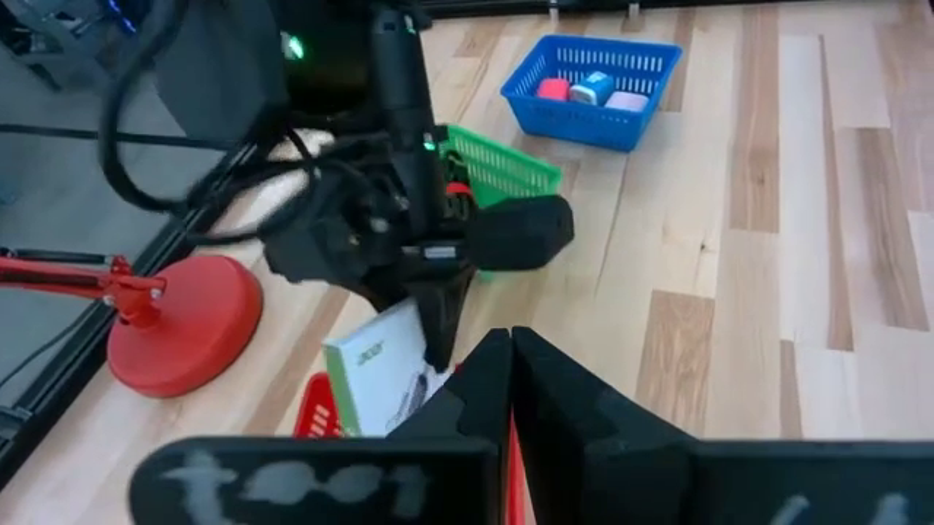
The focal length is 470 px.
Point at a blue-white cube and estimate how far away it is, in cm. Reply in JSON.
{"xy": [593, 88], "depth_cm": 49.9}
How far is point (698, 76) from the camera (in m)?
0.530
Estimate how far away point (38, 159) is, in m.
2.579
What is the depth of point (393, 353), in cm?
25.8
